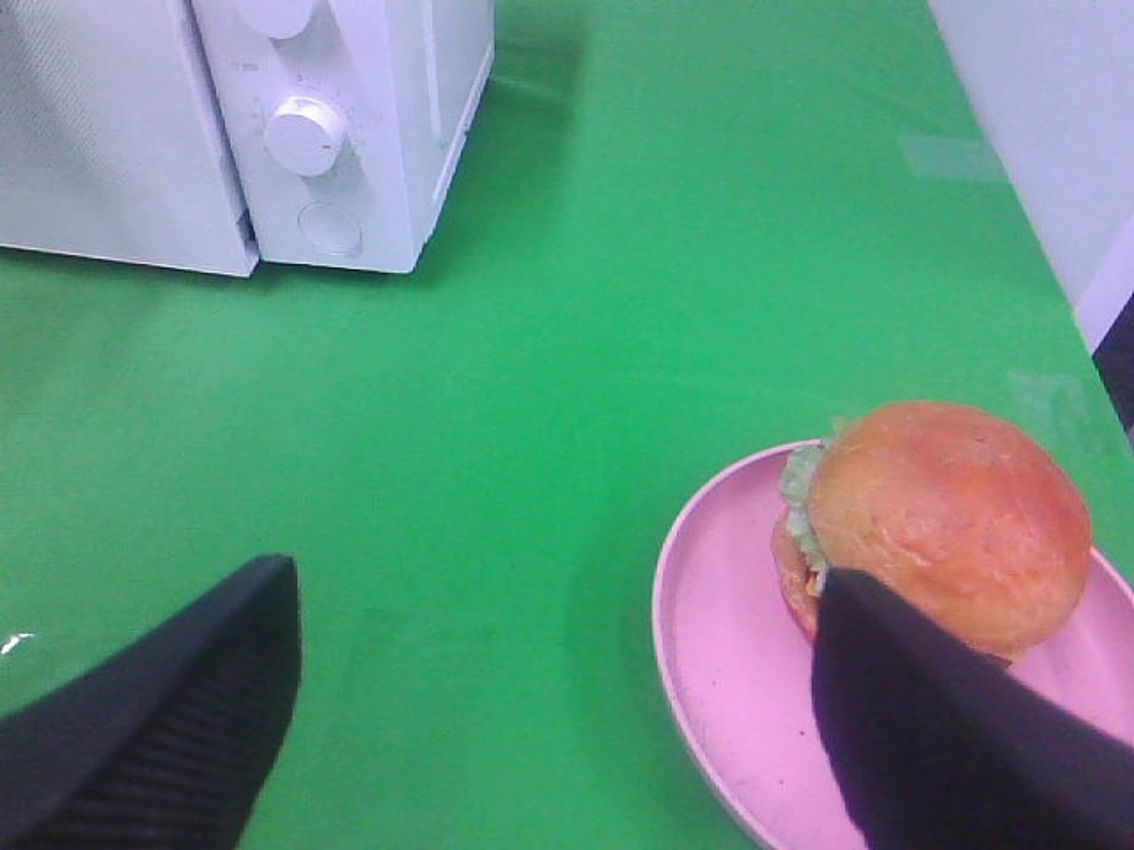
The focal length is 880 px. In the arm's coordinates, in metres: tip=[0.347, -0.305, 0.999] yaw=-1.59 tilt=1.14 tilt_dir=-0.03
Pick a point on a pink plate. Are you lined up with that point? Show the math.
Pink plate: at (727, 654)
Going straight down, the gripper lands: below the image
Gap right in the image ≈ 0.080 m
Gap up in the image ≈ 0.119 m
Image right, in the arm's axes = (cos(yaw), sin(yaw)) = (cos(-1.59), sin(-1.59)) = (-0.019, -1.000)
Image up, in the arm's axes = (-sin(yaw), cos(yaw)) = (1.000, -0.019)
Move = gap right × image right + gap up × image up = 0.080 × (-0.019, -1.000) + 0.119 × (1.000, -0.019) = (0.117, -0.082) m
Goal = tip + move = (0.347, -0.305) + (0.117, -0.082) = (0.464, -0.387) m
Distance to move = √(0.117² + (-0.082)²) = 0.143 m
Lined up (within 0.02 m)? 0.143 ≥ 0.02, so no
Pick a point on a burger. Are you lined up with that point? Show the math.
Burger: at (948, 514)
Going straight down, the gripper lands: below the image
Gap right in the image ≈ 0.138 m
Gap up in the image ≈ 0.120 m
Image right, in the arm's axes = (cos(yaw), sin(yaw)) = (cos(-1.59), sin(-1.59)) = (-0.019, -1.000)
Image up, in the arm's axes = (-sin(yaw), cos(yaw)) = (1.000, -0.019)
Move = gap right × image right + gap up × image up = 0.138 × (-0.019, -1.000) + 0.120 × (1.000, -0.019) = (0.117, -0.140) m
Goal = tip + move = (0.347, -0.305) + (0.117, -0.140) = (0.464, -0.445) m
Distance to move = √(0.117² + (-0.140)²) = 0.182 m
Lined up (within 0.02 m)? 0.182 ≥ 0.02, so no
